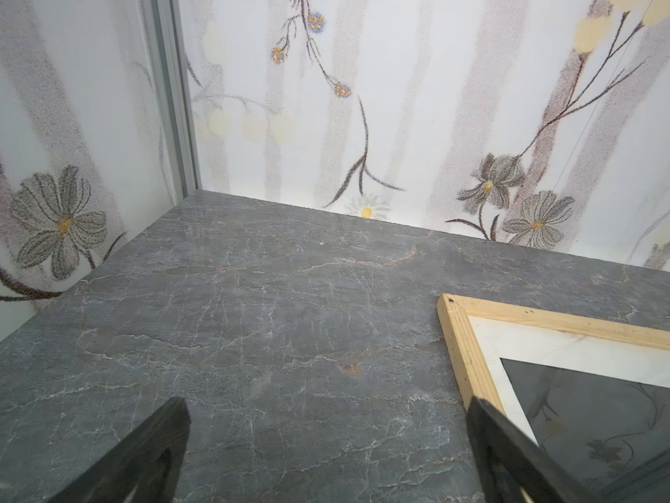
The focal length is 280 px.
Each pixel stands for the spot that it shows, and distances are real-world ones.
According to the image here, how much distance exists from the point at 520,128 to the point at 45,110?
22.62 inches

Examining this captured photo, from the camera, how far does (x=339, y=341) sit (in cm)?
26.2

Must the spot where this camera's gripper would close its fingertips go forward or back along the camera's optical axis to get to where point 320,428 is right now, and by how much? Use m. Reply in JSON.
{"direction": "forward", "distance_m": 0.106}

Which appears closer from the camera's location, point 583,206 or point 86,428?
point 86,428

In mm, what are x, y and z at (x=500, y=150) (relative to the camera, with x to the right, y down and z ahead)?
(254, -145, 434)

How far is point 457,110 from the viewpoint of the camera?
0.41 metres

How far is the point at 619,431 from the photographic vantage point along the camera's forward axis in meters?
0.23

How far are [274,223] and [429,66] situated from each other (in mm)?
298

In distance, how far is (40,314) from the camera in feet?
0.79

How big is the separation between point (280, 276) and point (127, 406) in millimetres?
170

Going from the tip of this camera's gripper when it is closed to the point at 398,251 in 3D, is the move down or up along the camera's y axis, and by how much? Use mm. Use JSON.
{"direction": "up", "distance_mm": 50}

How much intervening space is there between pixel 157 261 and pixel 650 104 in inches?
26.39

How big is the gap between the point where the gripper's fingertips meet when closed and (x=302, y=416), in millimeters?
128

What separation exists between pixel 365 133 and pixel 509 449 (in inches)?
16.70

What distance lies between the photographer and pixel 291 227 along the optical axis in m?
0.41

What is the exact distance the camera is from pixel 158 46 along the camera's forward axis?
1.207 ft

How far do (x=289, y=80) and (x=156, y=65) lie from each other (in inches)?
7.10

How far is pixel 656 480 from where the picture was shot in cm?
20.4

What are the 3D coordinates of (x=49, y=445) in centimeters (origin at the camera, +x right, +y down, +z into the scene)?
(-17.6, 11.1, 17.0)

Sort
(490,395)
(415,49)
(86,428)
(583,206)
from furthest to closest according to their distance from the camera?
(583,206), (415,49), (490,395), (86,428)

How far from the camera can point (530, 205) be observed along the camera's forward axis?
18.44 inches

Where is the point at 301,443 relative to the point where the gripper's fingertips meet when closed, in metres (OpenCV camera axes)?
(-0.020, 0.072, 0.096)

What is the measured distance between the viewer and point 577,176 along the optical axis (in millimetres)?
443

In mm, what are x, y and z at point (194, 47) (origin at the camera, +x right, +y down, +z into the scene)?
(-200, -271, 392)

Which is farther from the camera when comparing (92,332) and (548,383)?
(548,383)

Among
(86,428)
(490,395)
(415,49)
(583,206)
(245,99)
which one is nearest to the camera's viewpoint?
(86,428)

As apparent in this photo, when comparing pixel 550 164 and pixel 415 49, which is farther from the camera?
pixel 550 164
